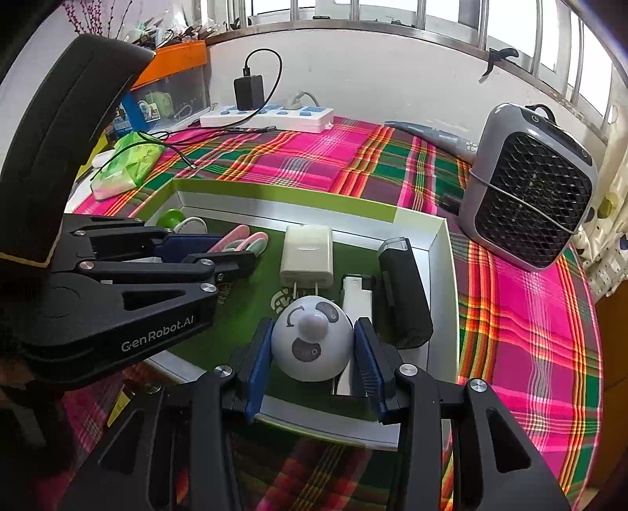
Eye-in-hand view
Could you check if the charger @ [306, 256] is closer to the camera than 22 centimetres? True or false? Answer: true
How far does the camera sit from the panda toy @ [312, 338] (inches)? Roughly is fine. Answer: Approximately 4 inches.
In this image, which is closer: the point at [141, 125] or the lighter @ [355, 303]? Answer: The nearer one is the lighter @ [355, 303].
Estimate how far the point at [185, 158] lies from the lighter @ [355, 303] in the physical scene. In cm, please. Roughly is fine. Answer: approx 31 centimetres
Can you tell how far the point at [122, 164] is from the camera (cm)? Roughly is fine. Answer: About 23 centimetres.
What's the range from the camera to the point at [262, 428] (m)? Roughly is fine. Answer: 0.10 metres.
